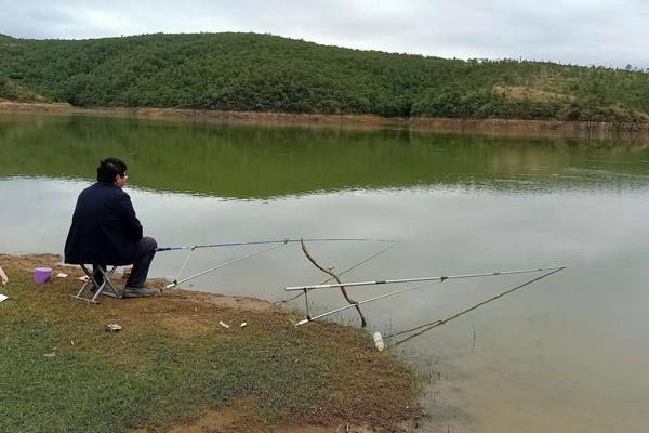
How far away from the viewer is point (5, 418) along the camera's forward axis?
3719mm

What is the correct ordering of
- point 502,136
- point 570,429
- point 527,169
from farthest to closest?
point 502,136 → point 527,169 → point 570,429

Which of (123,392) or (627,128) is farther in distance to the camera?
(627,128)

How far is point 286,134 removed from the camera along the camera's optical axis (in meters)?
40.5

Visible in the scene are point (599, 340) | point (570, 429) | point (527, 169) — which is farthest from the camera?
point (527, 169)

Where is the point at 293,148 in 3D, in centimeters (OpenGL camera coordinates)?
(-146, 320, -2864)

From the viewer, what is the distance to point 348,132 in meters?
46.7

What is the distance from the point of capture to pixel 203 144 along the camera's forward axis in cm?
2948

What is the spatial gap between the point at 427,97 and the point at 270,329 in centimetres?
6528

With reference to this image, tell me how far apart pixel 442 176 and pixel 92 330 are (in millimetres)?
16075

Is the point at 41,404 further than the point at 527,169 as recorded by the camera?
No

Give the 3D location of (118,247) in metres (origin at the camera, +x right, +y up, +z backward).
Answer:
(-2.01, -0.30, -5.89)

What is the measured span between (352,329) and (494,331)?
1.69m

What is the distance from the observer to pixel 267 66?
2970 inches

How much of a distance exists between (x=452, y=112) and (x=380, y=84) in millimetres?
17849

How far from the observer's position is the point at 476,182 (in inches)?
750

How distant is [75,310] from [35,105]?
64.5m

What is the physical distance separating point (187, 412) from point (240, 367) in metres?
0.76

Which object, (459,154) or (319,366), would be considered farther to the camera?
(459,154)

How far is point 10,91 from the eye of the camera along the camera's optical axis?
207ft

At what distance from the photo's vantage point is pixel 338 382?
477 cm

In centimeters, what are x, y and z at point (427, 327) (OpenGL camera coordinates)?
(114, -122, -666)

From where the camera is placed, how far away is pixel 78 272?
7.38 metres
